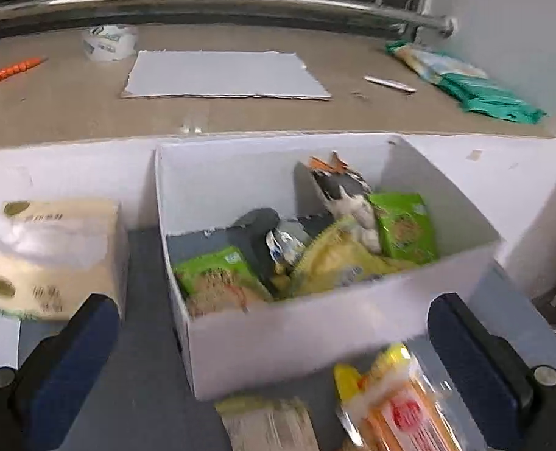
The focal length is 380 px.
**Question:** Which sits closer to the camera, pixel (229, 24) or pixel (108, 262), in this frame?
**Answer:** pixel (108, 262)

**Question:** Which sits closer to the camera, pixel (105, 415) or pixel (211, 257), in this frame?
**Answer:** pixel (105, 415)

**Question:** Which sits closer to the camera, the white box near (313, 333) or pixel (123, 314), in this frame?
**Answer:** the white box near (313, 333)

